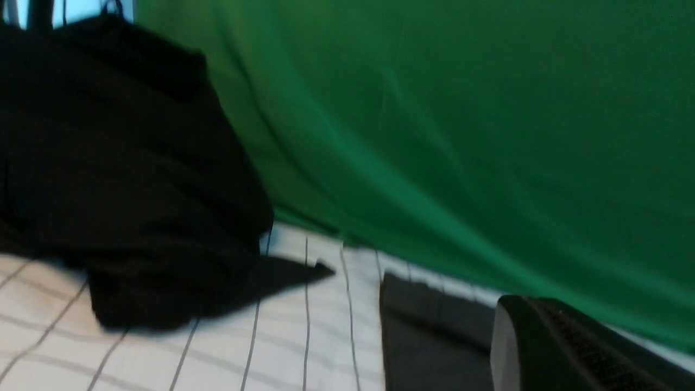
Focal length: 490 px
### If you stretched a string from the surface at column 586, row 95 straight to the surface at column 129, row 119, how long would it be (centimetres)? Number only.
50.6

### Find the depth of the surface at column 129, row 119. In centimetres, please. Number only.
41.6

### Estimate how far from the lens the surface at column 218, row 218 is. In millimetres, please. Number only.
441

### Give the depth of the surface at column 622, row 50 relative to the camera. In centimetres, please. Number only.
57.1

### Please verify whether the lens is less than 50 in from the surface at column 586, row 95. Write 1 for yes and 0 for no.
1

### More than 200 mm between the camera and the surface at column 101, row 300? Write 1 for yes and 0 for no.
1

